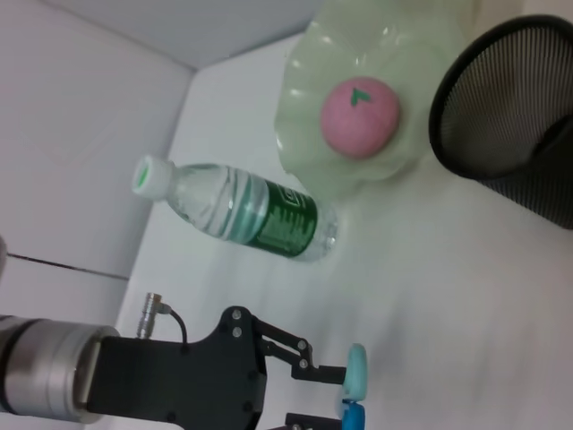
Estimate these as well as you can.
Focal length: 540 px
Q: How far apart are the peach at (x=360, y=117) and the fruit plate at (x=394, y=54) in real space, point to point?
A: Close to 96 mm.
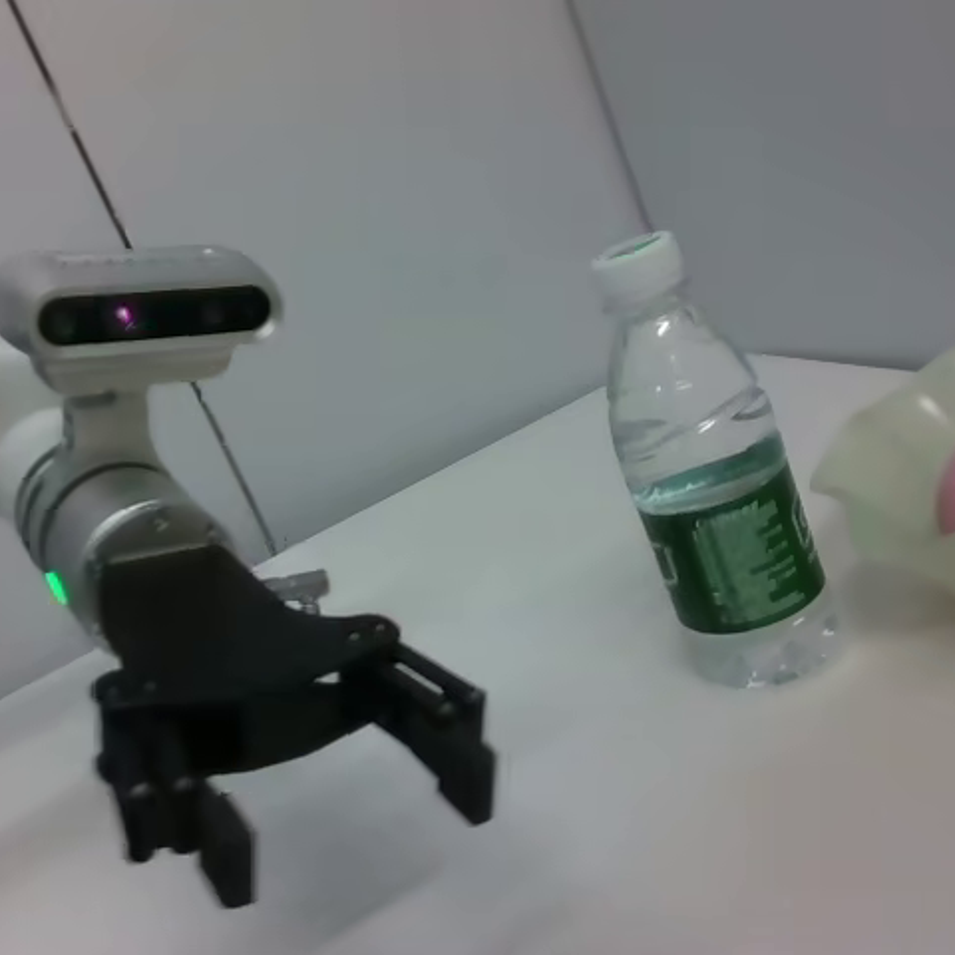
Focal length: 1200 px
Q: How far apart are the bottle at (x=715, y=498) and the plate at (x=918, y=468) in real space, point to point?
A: Close to 127 mm.
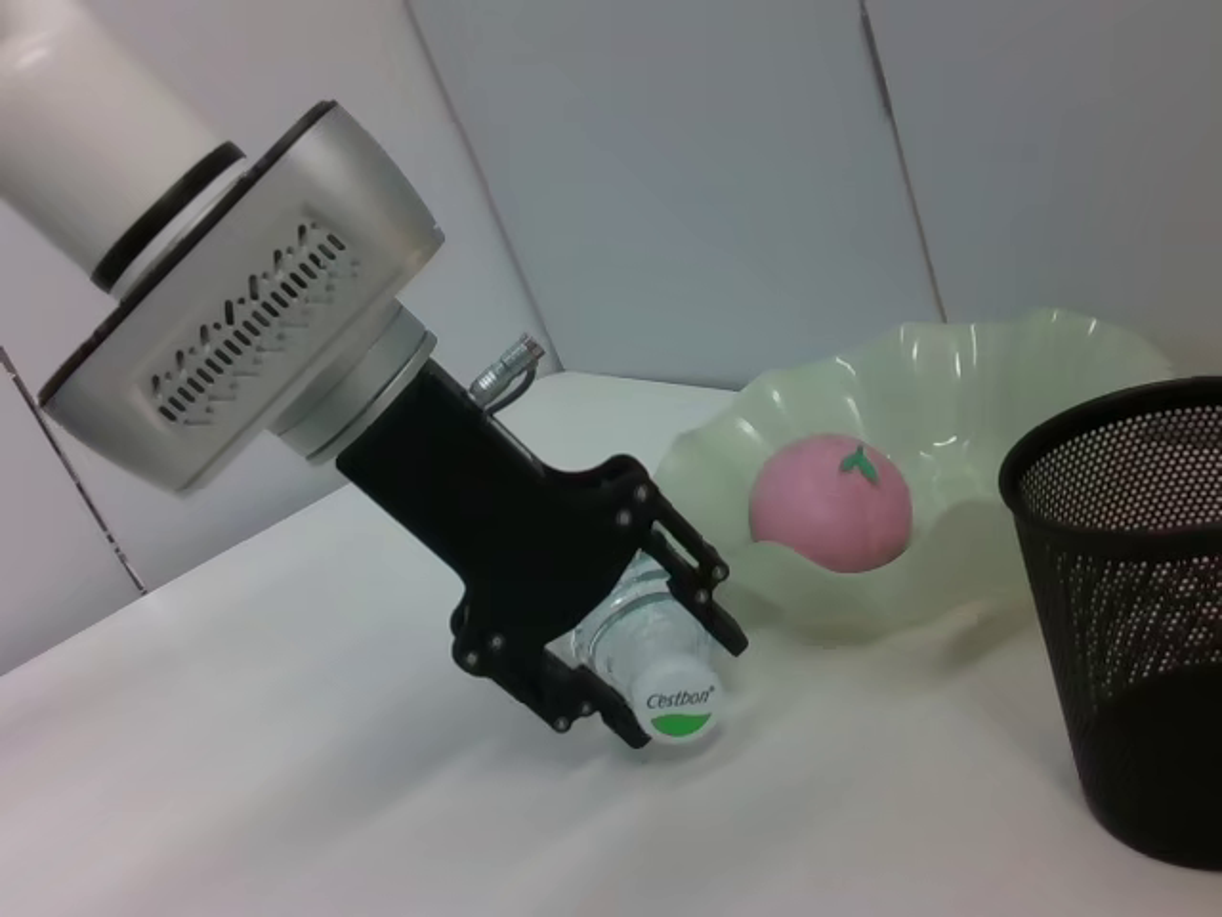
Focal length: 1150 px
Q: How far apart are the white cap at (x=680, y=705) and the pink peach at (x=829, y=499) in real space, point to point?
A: Close to 111 mm.
